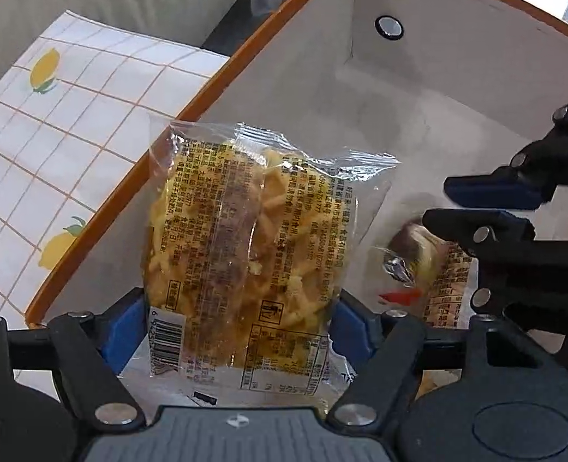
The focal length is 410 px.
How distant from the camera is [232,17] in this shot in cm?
74.0

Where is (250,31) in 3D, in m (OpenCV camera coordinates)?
(-0.060, -0.394, 0.738)

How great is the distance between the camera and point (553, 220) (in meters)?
0.260

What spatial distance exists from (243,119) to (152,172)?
8.2 cm

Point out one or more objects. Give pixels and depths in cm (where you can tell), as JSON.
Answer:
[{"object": "yellow snack pack", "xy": [246, 260], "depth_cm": 13.5}, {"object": "small wrapped snack", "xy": [416, 252]}]

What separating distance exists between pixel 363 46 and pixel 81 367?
1.018ft

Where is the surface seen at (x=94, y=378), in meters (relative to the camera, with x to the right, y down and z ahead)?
(-0.035, 0.029, 0.069)

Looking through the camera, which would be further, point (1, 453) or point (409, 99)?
point (409, 99)

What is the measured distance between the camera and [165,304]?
133mm

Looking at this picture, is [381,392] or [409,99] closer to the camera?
[381,392]

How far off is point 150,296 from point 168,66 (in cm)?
27.6

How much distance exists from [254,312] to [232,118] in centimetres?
11.3

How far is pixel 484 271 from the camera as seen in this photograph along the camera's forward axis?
130mm

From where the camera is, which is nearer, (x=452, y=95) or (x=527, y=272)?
(x=527, y=272)

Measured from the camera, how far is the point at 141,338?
125 millimetres

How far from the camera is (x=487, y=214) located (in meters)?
0.143

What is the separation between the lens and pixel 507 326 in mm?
89

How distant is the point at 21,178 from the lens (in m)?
0.306
